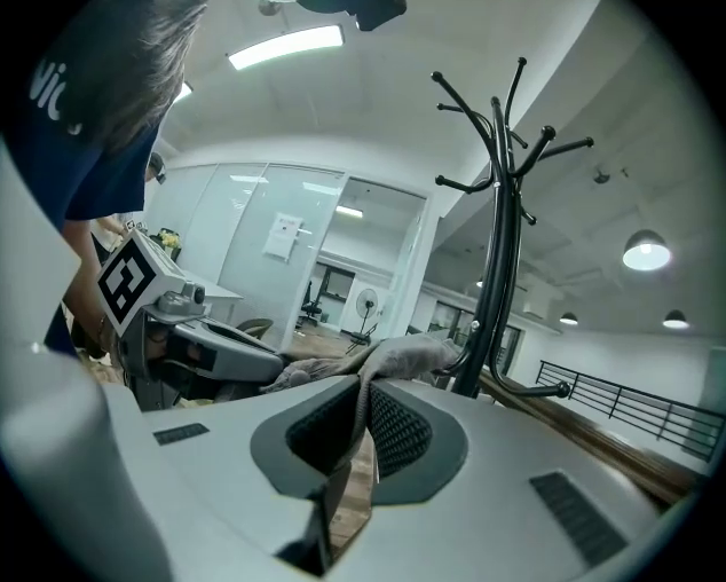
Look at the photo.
pixel of the fabric ... column 391, row 359
